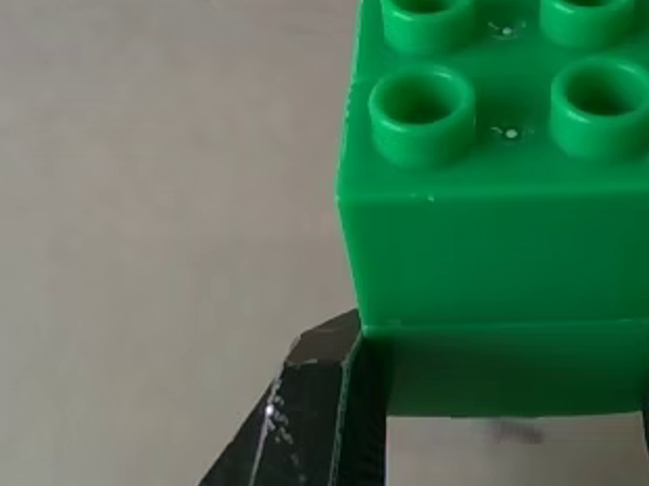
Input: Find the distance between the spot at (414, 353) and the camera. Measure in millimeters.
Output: 93
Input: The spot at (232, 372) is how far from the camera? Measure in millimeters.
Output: 117
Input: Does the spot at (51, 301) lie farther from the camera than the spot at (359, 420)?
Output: yes
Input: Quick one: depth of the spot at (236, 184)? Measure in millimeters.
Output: 150
